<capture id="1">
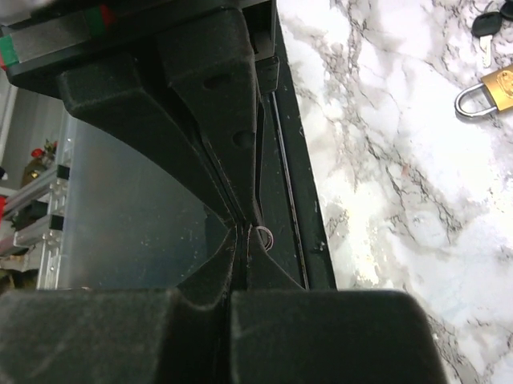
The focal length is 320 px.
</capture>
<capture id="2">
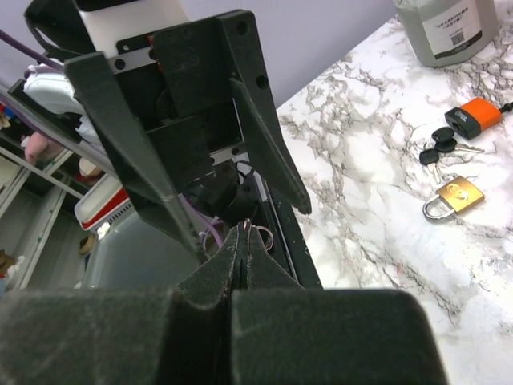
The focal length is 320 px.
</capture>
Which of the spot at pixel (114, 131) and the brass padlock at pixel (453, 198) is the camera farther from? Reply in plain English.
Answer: Between the spot at pixel (114, 131) and the brass padlock at pixel (453, 198), the more distant from the lens is the brass padlock at pixel (453, 198).
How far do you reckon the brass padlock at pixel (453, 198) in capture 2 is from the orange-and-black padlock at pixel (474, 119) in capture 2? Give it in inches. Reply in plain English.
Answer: Going straight from the brass padlock at pixel (453, 198) in capture 2 to the orange-and-black padlock at pixel (474, 119) in capture 2 covers 4.1 inches.
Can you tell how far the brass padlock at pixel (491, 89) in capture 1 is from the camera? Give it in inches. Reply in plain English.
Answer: In camera coordinates, the brass padlock at pixel (491, 89) in capture 1 has a depth of 10.4 inches.
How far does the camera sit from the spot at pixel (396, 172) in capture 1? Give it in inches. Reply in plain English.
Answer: The camera is separated from the spot at pixel (396, 172) in capture 1 by 11.9 inches.
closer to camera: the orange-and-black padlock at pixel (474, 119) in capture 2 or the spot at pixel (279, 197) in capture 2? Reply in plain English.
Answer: Measured from the camera, the closer of the orange-and-black padlock at pixel (474, 119) in capture 2 and the spot at pixel (279, 197) in capture 2 is the orange-and-black padlock at pixel (474, 119) in capture 2.
